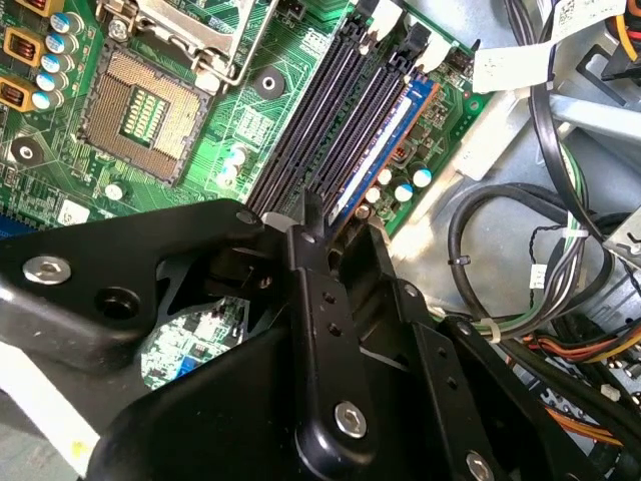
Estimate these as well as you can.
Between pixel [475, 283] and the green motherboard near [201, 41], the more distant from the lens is pixel [475, 283].
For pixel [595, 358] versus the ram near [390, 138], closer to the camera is the ram near [390, 138].
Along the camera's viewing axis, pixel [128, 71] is 15.1 cm out.
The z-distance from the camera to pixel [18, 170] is 16.9 cm.
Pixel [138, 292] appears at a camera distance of 7.0 cm.
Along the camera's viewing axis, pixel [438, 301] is 21.8 cm out.
